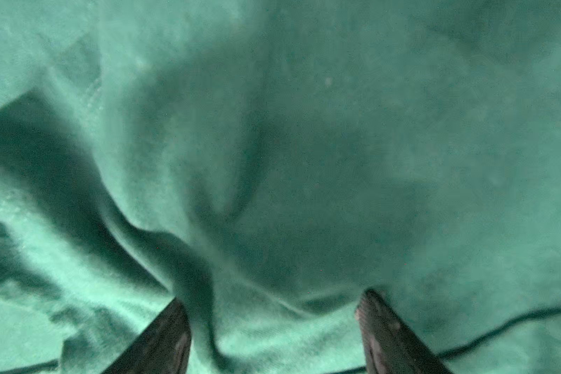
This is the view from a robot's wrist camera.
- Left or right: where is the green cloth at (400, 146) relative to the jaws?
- The lateral correction needed for the green cloth at (400, 146) is to the right.
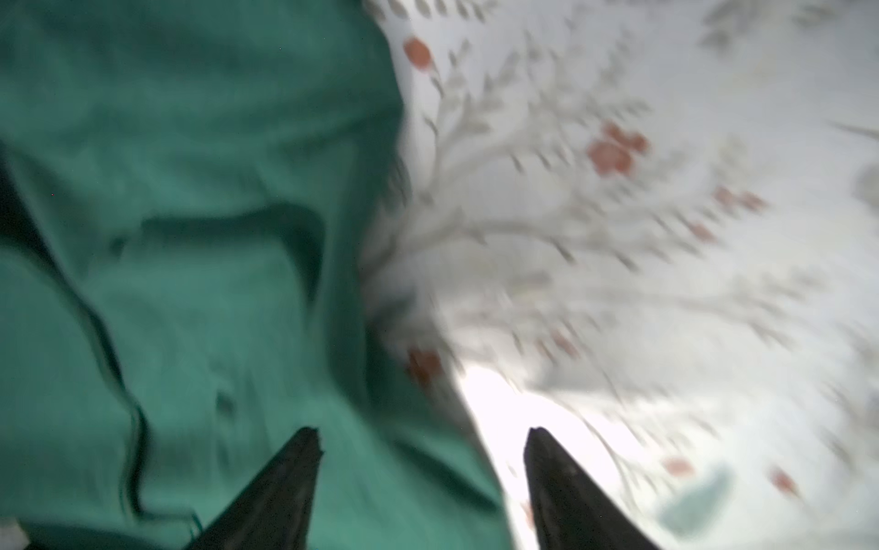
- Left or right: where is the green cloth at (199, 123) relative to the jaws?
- The lateral correction needed for the green cloth at (199, 123) is to the left.
